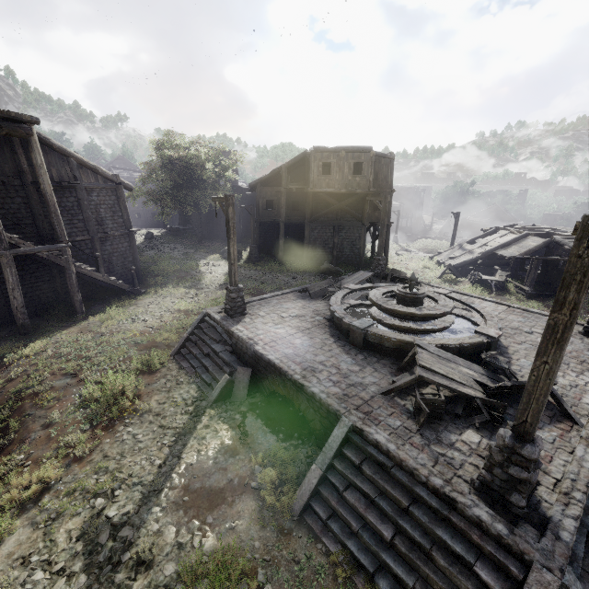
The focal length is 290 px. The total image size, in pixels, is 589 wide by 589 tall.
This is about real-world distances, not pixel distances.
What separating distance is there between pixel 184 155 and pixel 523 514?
30.6m

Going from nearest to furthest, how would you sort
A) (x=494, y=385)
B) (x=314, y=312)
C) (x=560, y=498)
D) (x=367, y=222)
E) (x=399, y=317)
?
(x=560, y=498) < (x=494, y=385) < (x=399, y=317) < (x=314, y=312) < (x=367, y=222)

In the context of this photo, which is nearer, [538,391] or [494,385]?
[538,391]

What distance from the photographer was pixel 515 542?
4441 mm

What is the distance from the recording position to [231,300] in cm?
1202

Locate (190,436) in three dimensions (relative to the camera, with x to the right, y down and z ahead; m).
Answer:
(-2.92, 3.98, 8.24)

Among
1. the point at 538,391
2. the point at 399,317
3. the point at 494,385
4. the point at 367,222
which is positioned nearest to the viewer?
the point at 538,391

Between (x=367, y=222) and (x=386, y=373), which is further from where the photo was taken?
(x=367, y=222)

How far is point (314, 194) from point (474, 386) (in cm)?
2100

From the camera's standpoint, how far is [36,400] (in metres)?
9.50

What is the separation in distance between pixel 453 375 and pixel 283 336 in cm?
550

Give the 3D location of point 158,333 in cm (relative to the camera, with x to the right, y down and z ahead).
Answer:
(-639, 184, 1387)

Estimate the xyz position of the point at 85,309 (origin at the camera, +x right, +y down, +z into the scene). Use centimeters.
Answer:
(-1138, 82, 1600)

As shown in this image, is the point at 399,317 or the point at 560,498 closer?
the point at 560,498

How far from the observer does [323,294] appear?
48.9 ft

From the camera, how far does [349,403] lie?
292 inches

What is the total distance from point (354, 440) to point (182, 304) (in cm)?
1313

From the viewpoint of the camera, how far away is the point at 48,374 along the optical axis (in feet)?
35.0

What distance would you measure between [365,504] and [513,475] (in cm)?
269

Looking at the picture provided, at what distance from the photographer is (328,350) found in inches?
389

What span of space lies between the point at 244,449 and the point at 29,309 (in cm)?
1511

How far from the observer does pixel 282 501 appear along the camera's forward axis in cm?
634

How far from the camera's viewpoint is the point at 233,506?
6.46 metres
